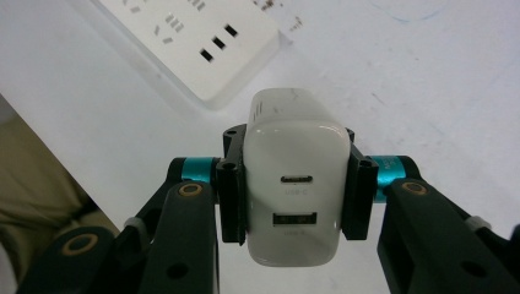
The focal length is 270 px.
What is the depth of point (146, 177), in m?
0.234
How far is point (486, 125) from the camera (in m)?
0.213
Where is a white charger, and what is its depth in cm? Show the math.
Location: (297, 141)
Endpoints: (245, 174), (344, 182)
Apparent size = sqrt((344 - 245)**2 + (182 - 174)**2) = 99 px
Physical size ~ 3.2 cm
Depth = focal length * physical size / apparent size = 270 * 3.2 / 99 = 8.7 cm
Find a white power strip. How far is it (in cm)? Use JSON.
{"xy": [210, 38], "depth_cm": 21.3}
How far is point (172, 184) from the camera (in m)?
0.086
